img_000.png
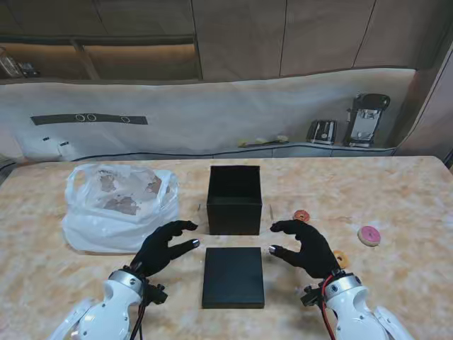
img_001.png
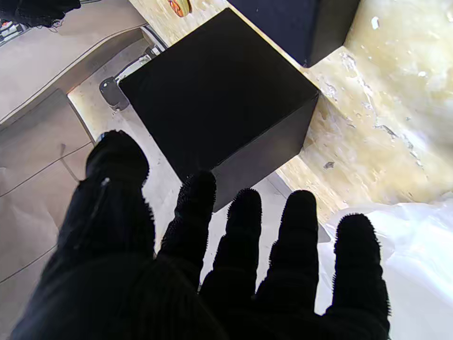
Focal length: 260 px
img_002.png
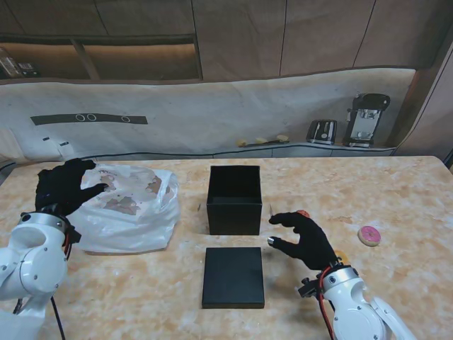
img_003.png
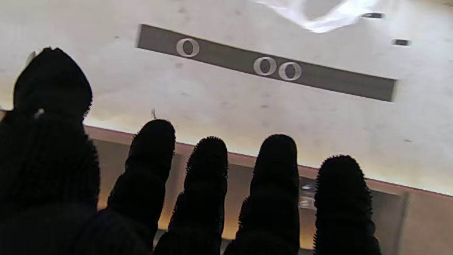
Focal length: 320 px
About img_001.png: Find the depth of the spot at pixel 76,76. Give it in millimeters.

Maybe 763 mm.

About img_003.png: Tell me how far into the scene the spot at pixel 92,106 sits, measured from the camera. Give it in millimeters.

Close to 443 mm.

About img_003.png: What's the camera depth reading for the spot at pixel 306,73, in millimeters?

553 mm or so.

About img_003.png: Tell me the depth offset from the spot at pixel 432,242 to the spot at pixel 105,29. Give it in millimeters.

Estimated -143 mm.

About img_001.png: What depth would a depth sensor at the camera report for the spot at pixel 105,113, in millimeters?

Its depth is about 712 mm.

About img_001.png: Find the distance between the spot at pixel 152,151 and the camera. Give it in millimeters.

Looks like 665 mm.

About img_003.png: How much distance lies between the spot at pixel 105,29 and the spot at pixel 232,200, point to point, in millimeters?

It's about 331 mm.

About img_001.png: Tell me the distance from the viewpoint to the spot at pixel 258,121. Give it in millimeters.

Maybe 232 mm.

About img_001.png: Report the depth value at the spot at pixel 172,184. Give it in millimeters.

It's about 620 mm away.

